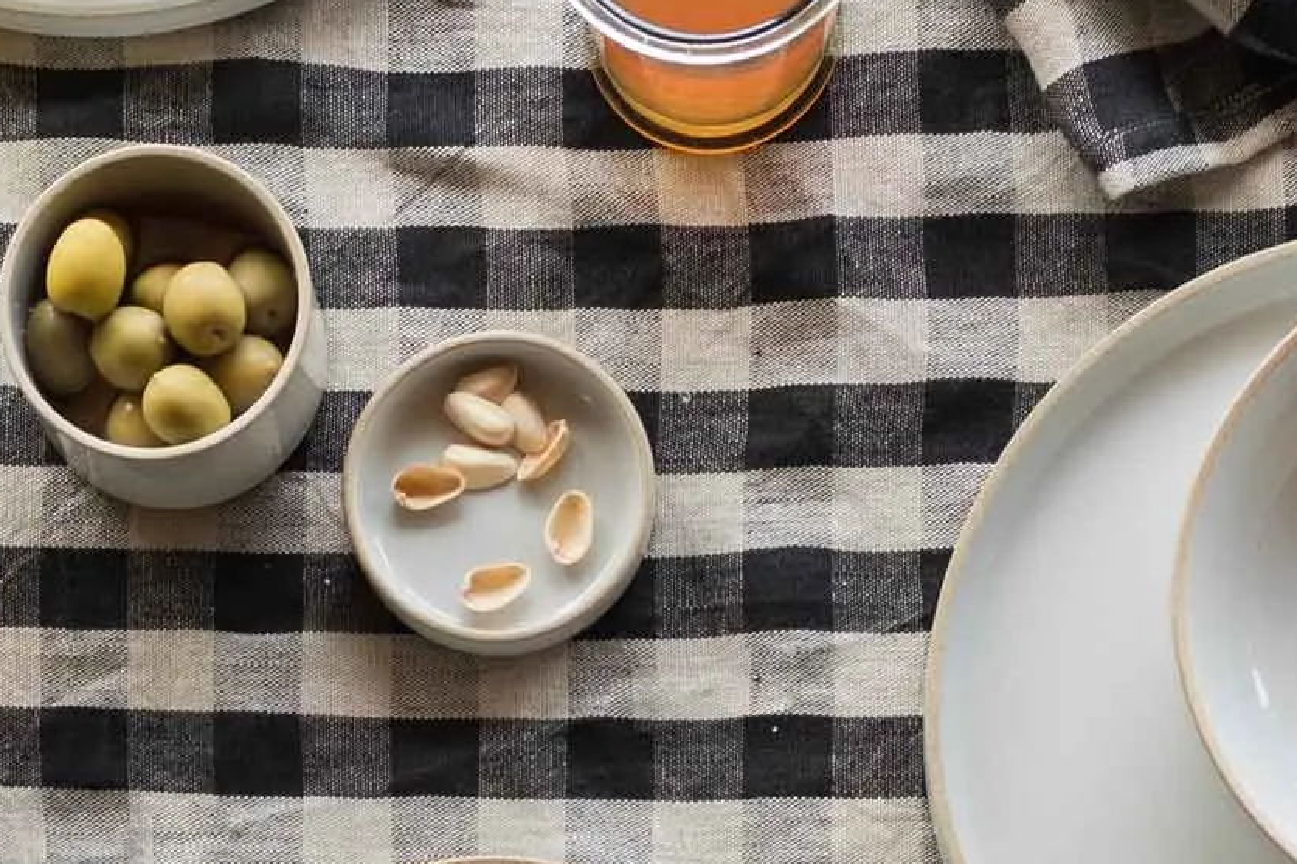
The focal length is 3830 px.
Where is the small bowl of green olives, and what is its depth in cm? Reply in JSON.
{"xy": [162, 326], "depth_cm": 100.2}
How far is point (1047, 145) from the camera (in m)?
1.034
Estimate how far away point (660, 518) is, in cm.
103.9
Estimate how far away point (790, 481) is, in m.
1.037
